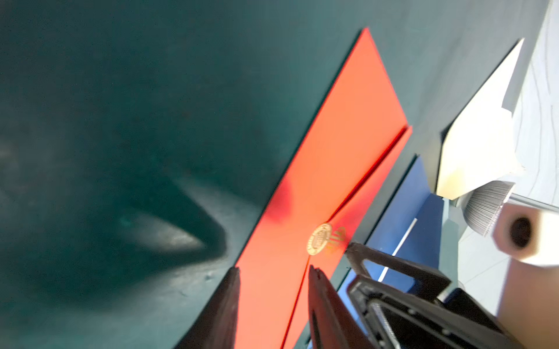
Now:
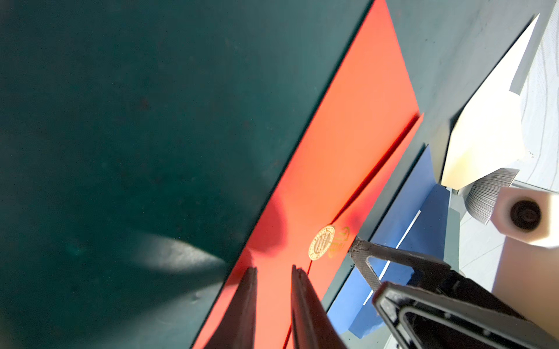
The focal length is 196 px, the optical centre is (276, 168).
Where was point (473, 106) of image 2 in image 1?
[463, 121]
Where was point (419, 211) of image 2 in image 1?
[415, 219]
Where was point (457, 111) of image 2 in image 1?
[447, 125]
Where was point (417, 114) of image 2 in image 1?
[405, 127]
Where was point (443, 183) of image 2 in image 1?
[438, 193]
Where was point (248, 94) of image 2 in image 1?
[259, 107]
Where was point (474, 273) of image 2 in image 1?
[476, 289]
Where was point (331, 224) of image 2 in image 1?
[327, 222]
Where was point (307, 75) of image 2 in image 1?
[306, 93]
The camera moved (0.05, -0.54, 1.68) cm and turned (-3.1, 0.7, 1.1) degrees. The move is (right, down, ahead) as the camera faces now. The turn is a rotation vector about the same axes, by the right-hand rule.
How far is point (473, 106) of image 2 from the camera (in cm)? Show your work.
In image 1: (463, 121)
Lens distortion: small
Without the rotation = (463, 121) rotated by (3.1, -0.7, -1.1) degrees = (460, 107)
Shift in x = 460 - 473 = -13 px
Pixels from centre = 460 - 276 = 184 px
Depth = (focal length · move right - pixels from centre · move ahead) / shift = (196 · 0.05 - 184 · 1.68) / (-13) = (9.8 - 309.12) / (-13) = -299.32 / (-13) = 23.0 cm
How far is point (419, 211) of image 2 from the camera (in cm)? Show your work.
In image 1: (415, 219)
Lens distortion: small
Without the rotation = (415, 219) rotated by (3.1, -0.7, -1.1) degrees = (411, 205)
Shift in x = 411 - 419 = -8 px, too small to triangulate
Depth ≈ 25.8 cm
